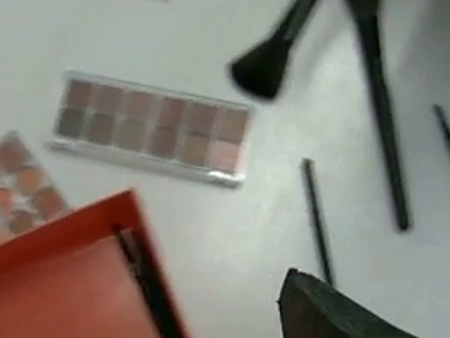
Q: If the long brown palette at pixel (155,128) and the small palette at pixel (2,184) got mixed up and traded places, where would the long brown palette at pixel (155,128) sit relative to the small palette at pixel (2,184) afterward, right or left?
A: left
Q: If this photo were flipped top to bottom, which half would the long brown palette at pixel (155,128) appear in, left or right?
A: left
Q: In a Cartesian frame with y pointing up over the image, would subtracting the y of the small palette at pixel (2,184) from the y of the long brown palette at pixel (155,128) give a negative or positive number?
A: positive
